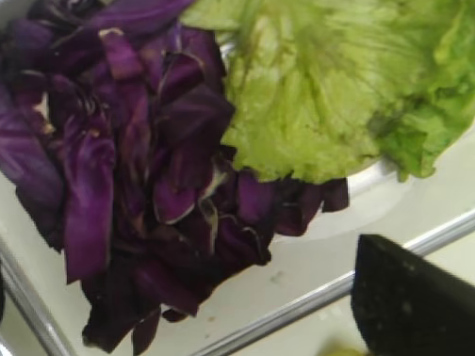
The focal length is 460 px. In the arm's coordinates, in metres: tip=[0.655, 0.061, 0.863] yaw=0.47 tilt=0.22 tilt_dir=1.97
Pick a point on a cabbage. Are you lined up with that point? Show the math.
Cabbage: at (128, 193)
Where the gripper would land: (175, 219)
Gap right in the picture ≈ -0.016 m
Gap up in the picture ≈ 0.012 m
Picture right, in the arm's axes = (cos(yaw), sin(yaw)) = (cos(0.47), sin(0.47)) = (0.892, 0.453)
Picture up, in the arm's axes = (-sin(yaw), cos(yaw)) = (-0.453, 0.892)
Move = gap right · picture right + gap up · picture up = -0.016 · (0.892, 0.453) + 0.012 · (-0.453, 0.892) = (-0.020, 0.003) m
Goal = tip + move = (0.655, 0.061) + (-0.020, 0.003) = (0.635, 0.064) m
Distance to move = √((-0.020)² + 0.003²) = 0.02022 m
Lined up (within 0.02 m)? 0.02022 ≥ 0.02, so no
